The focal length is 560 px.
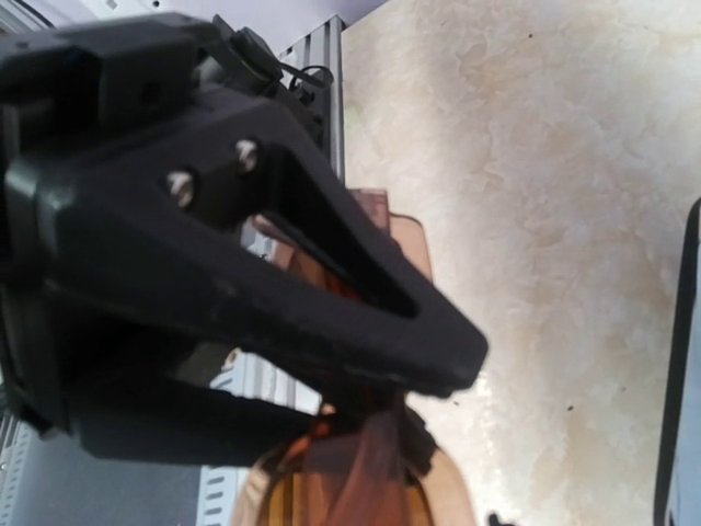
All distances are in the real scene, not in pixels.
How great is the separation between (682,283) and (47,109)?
217mm

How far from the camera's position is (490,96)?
0.397 meters

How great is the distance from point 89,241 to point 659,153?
299 millimetres

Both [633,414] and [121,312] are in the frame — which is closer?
[121,312]

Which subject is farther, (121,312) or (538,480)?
(538,480)

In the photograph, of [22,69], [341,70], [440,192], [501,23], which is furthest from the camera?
[341,70]

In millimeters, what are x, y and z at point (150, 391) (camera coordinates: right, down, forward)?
(-41, 27, 113)

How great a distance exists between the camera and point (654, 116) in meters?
0.297

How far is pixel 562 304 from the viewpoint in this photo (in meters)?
0.280

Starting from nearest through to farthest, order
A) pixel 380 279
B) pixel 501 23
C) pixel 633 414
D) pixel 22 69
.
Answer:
pixel 22 69
pixel 380 279
pixel 633 414
pixel 501 23

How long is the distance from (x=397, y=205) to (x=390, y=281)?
0.977 feet

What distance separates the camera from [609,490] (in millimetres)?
219

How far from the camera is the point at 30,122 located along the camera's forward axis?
0.090 metres

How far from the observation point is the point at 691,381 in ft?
0.597

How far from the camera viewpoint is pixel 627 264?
26.7 cm

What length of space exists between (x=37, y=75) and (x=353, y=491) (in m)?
0.090

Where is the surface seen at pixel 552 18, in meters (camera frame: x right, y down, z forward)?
(0.161, -0.190, 0.397)

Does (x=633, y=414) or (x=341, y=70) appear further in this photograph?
(x=341, y=70)

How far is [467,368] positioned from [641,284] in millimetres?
203

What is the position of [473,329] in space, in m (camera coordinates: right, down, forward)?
(0.025, 0.013, 0.107)

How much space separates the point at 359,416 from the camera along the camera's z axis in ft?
0.328

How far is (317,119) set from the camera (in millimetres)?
506
